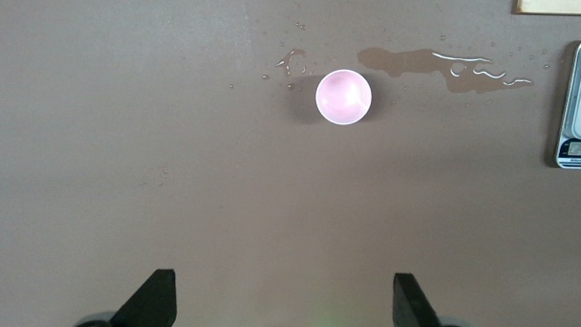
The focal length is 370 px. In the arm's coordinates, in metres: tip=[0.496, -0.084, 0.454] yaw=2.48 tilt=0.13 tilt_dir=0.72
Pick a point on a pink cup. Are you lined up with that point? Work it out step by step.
Pink cup: at (342, 92)
Where the gripper would land: (309, 131)
Gap right in the image ≈ 0.051 m
Gap up in the image ≈ 0.066 m
Image right, in the arm's axes = (cos(yaw), sin(yaw)) = (cos(2.48), sin(2.48)) = (-0.789, 0.614)
Image up, in the arm's axes = (-sin(yaw), cos(yaw)) = (-0.614, -0.789)
Move = gap right × image right + gap up × image up = 0.051 × (-0.789, 0.614) + 0.066 × (-0.614, -0.789) = (-0.081, -0.021) m
Goal = tip + move = (0.496, -0.084) + (-0.081, -0.021) = (0.415, -0.105) m
Length of the move = √((-0.081)² + (-0.021)²) = 0.084 m
Lined up (within 0.02 m)? 0.084 ≥ 0.02, so no
